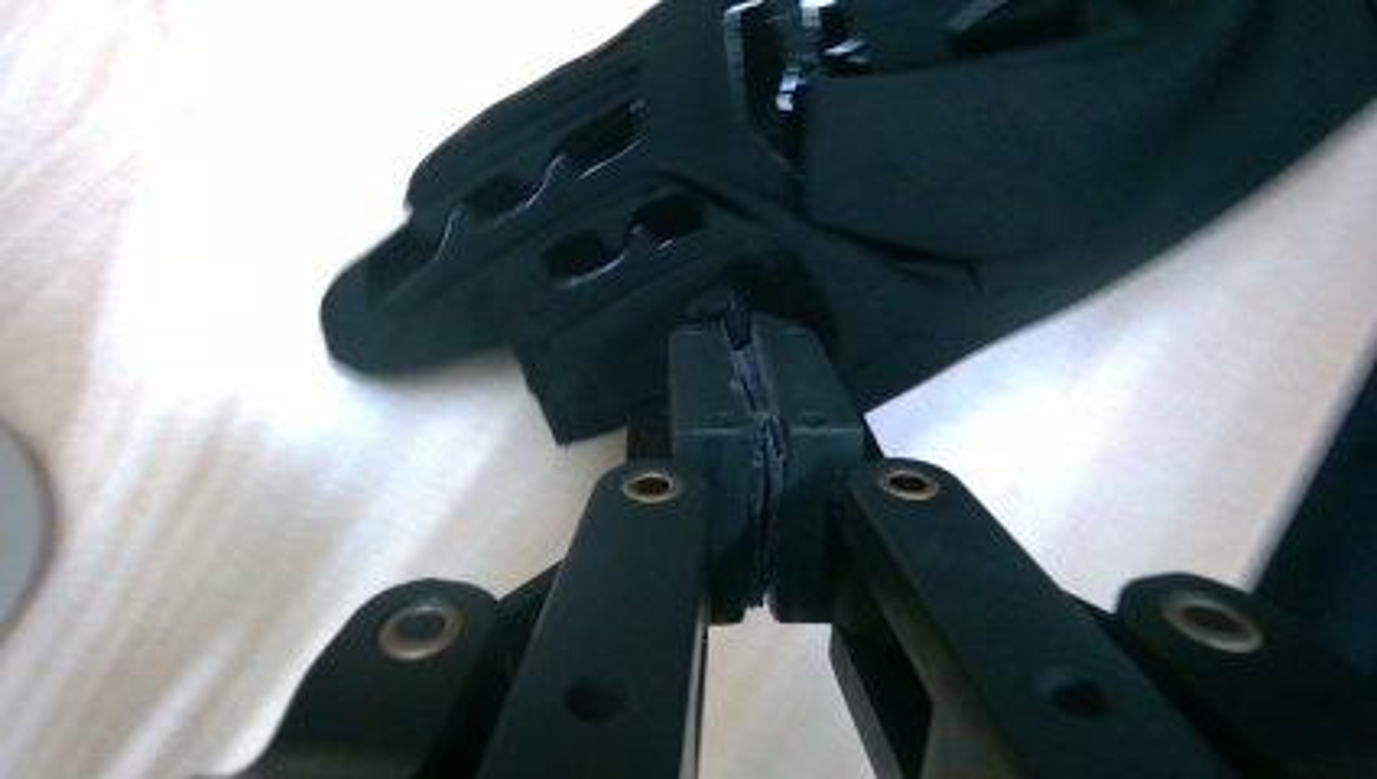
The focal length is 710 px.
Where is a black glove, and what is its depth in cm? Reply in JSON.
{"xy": [881, 170], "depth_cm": 13.0}
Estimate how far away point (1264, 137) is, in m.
0.166
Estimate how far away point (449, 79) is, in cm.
16.7
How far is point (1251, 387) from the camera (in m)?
0.170
